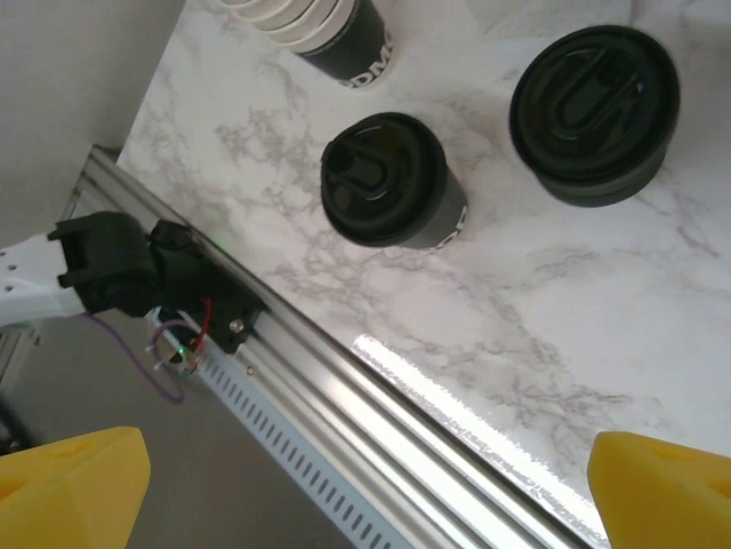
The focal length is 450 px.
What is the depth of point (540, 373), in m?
0.335
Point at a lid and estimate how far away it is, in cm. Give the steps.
Pixel: (597, 100)
Endpoints: (561, 39), (627, 170)
Span in pixels = sqrt((627 - 561)^2 + (170 - 39)^2) = 147 px
Actual span: about 8.4 cm
Depth = focal length * actual span / span in pixels = 450 * 8.4 / 147 = 25.7 cm
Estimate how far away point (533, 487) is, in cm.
33.0
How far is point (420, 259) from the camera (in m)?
0.391
